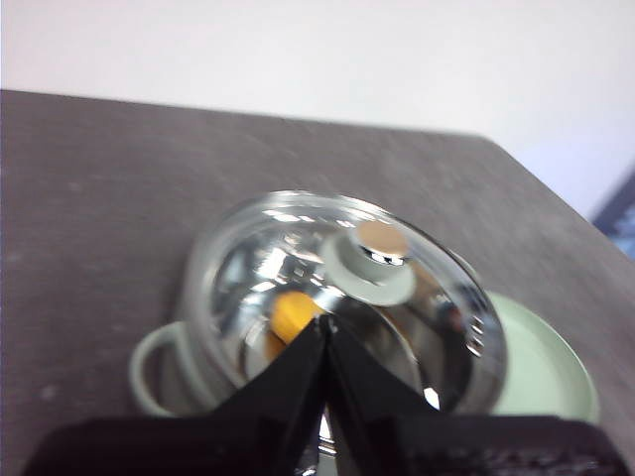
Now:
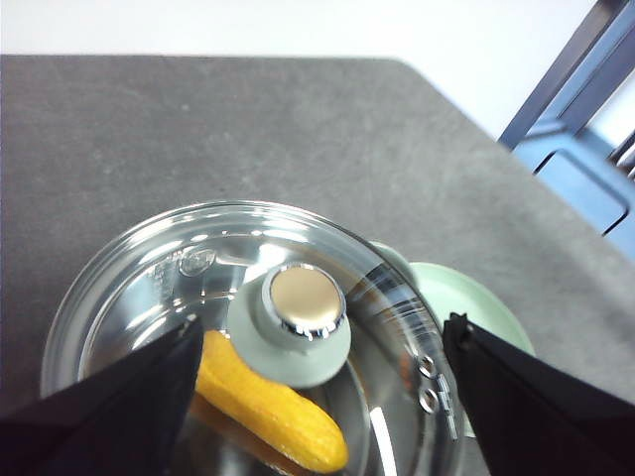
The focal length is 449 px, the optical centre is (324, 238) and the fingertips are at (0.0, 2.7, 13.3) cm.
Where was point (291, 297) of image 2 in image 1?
[371, 237]
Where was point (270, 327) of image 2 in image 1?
[354, 254]
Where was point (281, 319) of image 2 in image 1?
[362, 248]
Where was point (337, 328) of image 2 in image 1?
[402, 266]
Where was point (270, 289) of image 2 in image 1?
[357, 231]
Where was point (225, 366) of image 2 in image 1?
[302, 309]
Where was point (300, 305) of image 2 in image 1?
[377, 243]
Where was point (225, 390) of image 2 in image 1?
[294, 324]
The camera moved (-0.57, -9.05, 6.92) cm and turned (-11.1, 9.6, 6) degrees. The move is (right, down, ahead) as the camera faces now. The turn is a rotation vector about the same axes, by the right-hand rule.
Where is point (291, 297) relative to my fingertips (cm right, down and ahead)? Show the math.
Same point in image 1: (371, 237)
Lens distortion: small
Corrected for the turn = (371, 237) rotated by (11.1, -9.6, -6) degrees = (291, 148)
Disparity in y = 148 - 297 = -149 px
Pixels from centre = 148 - 238 = -90 px
Depth = (focal length · move down - pixels from centre · move ahead) / disparity = (449 · (-9.05) - (-90) · 6.92) / (-149) = (-4063.45 - (-622.8)) / (-149) = -3440.65 / (-149) = 23.1 cm
Right of the camera = (x - centre x) · depth / focal length = (291 - 324) · 23.1 / 449 = -1.7 cm
Down from the camera = (y - centre y) · depth / focal length = (297 - 238) · 23.1 / 449 = 3.0 cm
Offset = (right, down, depth) - fingertips = (-1.7, 3.0, 23.1) - (0.0, 2.7, 13.3) = (-1.7, 0.3, 9.8) cm
Between the fingers? no
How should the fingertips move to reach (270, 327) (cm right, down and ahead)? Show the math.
Same point in image 1: (354, 254)
Lens distortion: small
Corrected for the turn = (354, 254) rotated by (11.1, -9.6, -6) degrees = (275, 167)
Disparity in y = 167 - 327 = -160 px
Pixels from centre = 167 - 238 = -71 px
Depth = (focal length · move down - pixels from centre · move ahead) / disparity = (449 · (-9.05) - (-71) · 6.92) / (-160) = (-4063.45 - (-491.32)) / (-160) = -3572.13 / (-160) = 22.3 cm
Right of the camera = (x - centre x) · depth / focal length = (270 - 324) · 22.3 / 449 = -2.7 cm
Down from the camera = (y - centre y) · depth / focal length = (327 - 238) · 22.3 / 449 = 4.4 cm
Offset = (right, down, depth) - fingertips = (-2.7, 4.4, 22.3) - (0.0, 2.7, 13.3) = (-2.7, 1.7, 9.0) cm
Between the fingers? no
